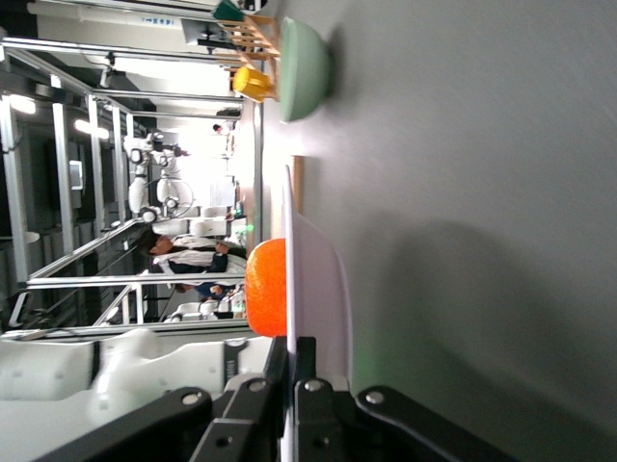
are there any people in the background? yes, there are
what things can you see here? an orange, a pale plate, a green bowl, a yellow cup, a wooden rack, a grey tabletop, robot arms and some people in the background.
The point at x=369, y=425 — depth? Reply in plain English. Depth: 4.2 inches.
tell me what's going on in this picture a robot gripper is at the edge of a pale plate by an orange on a grey table, with a lab full of metal frames and other robot arms behind it.
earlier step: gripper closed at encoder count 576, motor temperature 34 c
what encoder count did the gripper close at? 576 counts
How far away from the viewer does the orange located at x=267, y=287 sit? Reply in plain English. Roughly 8.6 inches.
